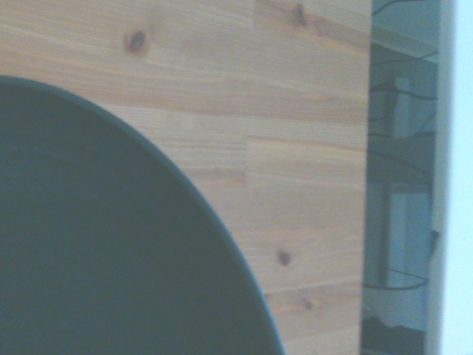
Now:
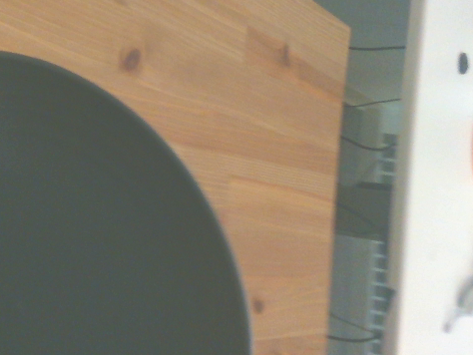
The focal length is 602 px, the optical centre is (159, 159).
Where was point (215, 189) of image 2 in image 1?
[231, 151]
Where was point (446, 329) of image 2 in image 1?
out of view
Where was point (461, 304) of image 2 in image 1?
out of view
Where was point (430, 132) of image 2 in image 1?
[468, 68]
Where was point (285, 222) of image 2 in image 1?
[315, 176]
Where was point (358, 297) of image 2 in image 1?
hidden
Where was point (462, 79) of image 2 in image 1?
out of view
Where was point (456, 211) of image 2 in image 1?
out of view
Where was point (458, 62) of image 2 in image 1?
out of view
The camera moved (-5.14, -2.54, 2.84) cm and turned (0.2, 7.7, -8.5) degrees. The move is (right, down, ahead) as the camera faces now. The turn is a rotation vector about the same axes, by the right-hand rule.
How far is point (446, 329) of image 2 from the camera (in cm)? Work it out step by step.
Same point in image 1: out of view, so can't triangulate
Estimated depth ≈ 81.8 cm
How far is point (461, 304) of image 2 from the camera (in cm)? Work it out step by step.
Same point in image 1: out of view, so can't triangulate
Estimated depth ≈ 85.1 cm
